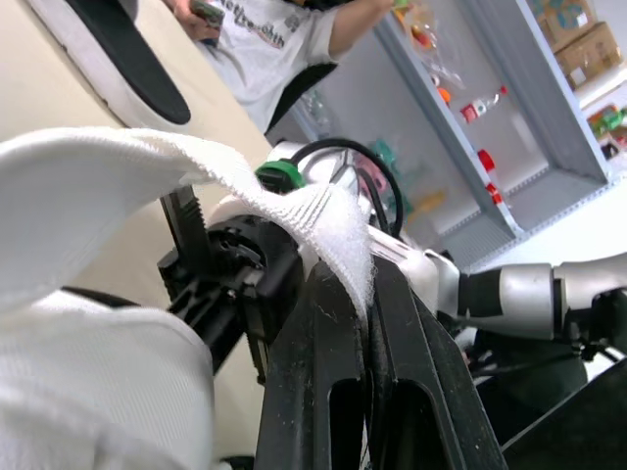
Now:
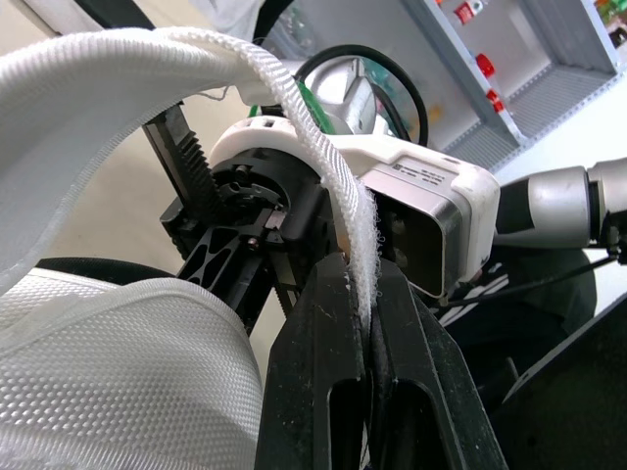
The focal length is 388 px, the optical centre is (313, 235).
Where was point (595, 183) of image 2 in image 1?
[558, 280]
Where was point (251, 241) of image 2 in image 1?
[230, 292]
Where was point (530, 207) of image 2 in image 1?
[500, 294]
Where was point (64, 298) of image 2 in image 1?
[72, 311]
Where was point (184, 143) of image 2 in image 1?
[188, 206]
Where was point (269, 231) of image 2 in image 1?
[247, 286]
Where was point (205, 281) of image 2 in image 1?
[187, 319]
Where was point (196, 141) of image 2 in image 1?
[198, 205]
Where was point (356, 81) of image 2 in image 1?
[343, 168]
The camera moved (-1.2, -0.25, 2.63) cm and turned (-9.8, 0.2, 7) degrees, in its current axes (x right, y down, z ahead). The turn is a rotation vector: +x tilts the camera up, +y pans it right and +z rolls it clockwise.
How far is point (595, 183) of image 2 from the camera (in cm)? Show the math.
In image 1: (558, 280)
Lens distortion: small
With the camera's turn undone = (558, 280) rotated by (9.8, -0.2, -7) degrees = (556, 183)
Parallax in x = 556 - 595 = -39 px
Pixels from centre = 556 - 313 = 243 px
Depth = (focal length · move right - pixels from centre · move ahead) / parallax = (388 · (-1.2) - 243 · 2.63) / (-39) = (-465.6 - 639.09) / (-39) = -1104.69 / (-39) = 28.3 cm
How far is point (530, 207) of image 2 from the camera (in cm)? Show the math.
In image 1: (500, 294)
Lens distortion: small
With the camera's turn undone = (500, 294) rotated by (9.8, -0.2, -7) degrees = (499, 204)
Parallax in x = 499 - 530 = -31 px
Pixels from centre = 499 - 313 = 186 px
Depth = (focal length · move right - pixels from centre · move ahead) / parallax = (388 · (-1.2) - 186 · 2.63) / (-31) = (-465.6 - 489.18) / (-31) = -954.78 / (-31) = 30.8 cm
